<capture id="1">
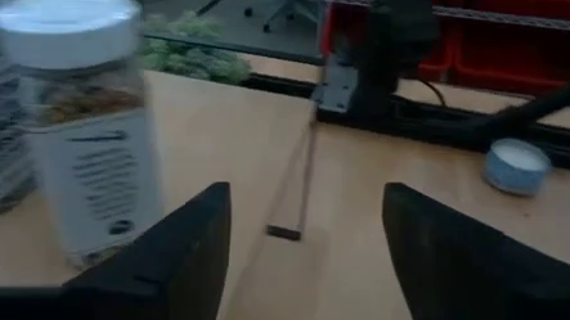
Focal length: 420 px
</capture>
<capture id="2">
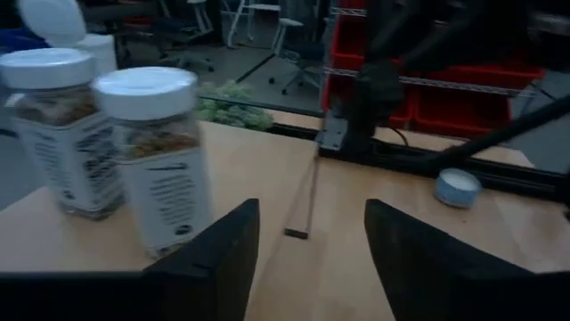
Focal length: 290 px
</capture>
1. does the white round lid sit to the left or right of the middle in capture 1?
Left
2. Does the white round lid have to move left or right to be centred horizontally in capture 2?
Right
